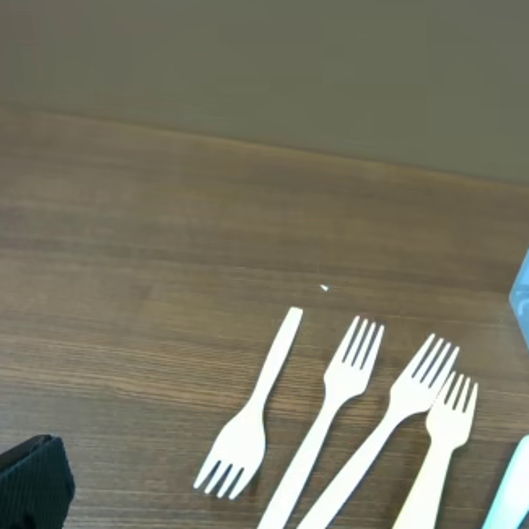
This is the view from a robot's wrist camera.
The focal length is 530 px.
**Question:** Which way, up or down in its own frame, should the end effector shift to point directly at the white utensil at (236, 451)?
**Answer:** It's down in the gripper's frame.

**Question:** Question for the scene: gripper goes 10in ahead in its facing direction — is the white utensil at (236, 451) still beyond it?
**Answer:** No.

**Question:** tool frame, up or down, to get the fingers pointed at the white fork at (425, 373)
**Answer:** Move the gripper down.

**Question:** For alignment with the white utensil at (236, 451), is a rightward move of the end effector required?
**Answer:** No.

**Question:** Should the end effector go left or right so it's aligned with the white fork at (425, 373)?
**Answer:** My answer: right.

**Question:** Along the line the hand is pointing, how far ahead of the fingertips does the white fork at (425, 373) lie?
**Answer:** 0.214m forward.

